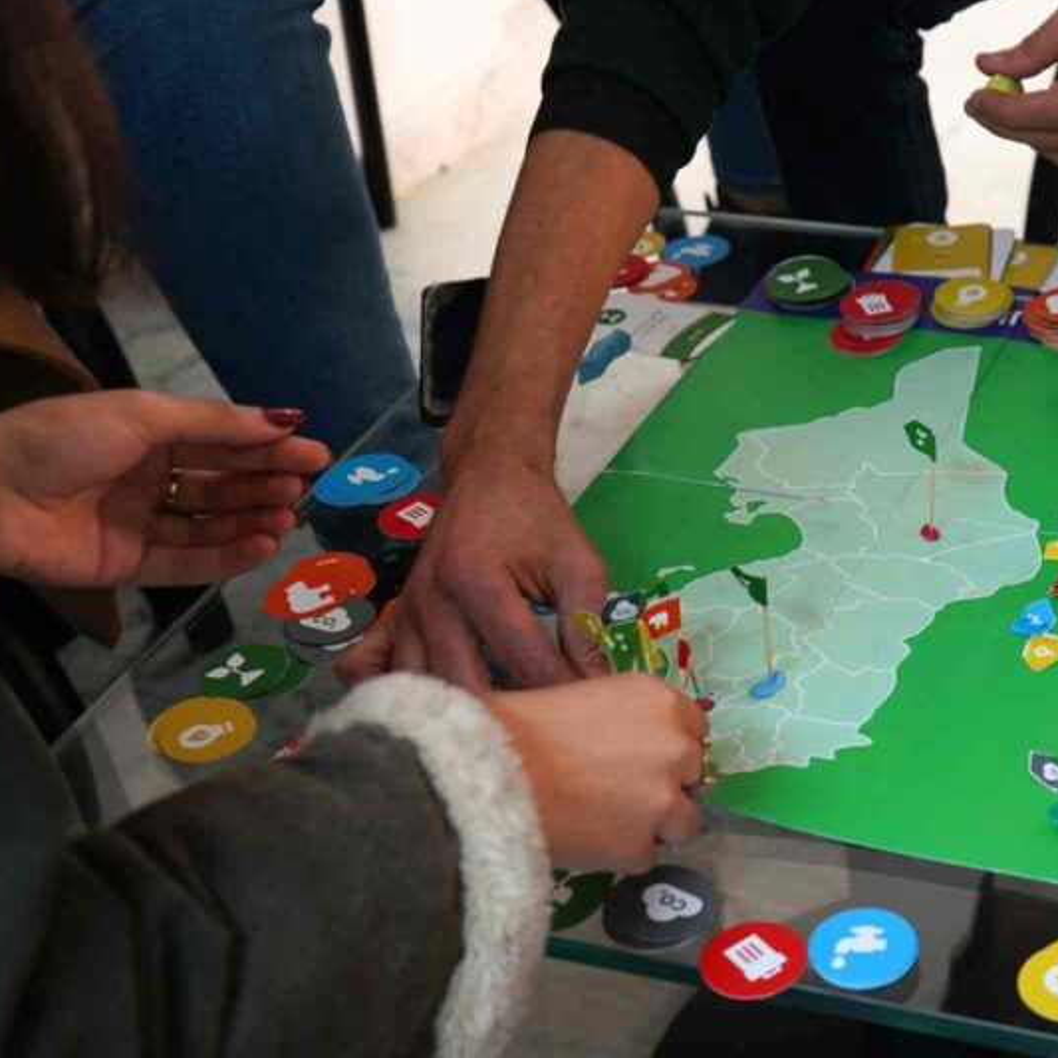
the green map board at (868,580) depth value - 1.36 m.
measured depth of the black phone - 1.51 m.
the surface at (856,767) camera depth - 1.25 m.
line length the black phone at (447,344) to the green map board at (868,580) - 0.29 m.
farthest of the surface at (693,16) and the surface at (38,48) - The surface at (693,16).
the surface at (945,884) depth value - 1.19 m.
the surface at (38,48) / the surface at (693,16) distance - 0.35 m.
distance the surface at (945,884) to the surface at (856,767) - 0.08 m.
